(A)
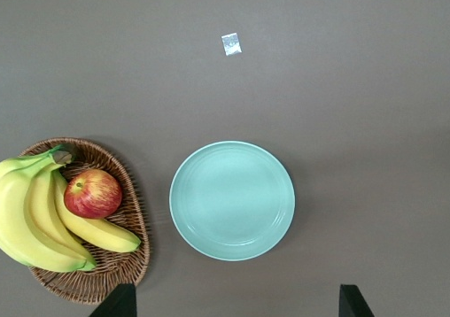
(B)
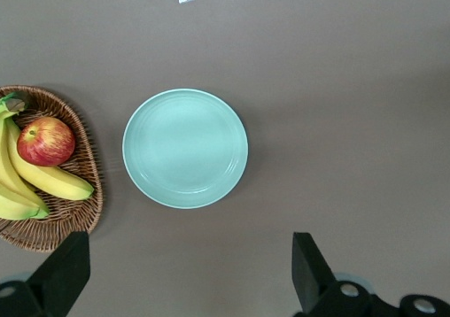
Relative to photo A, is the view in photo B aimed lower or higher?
lower

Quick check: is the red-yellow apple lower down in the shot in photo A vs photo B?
yes

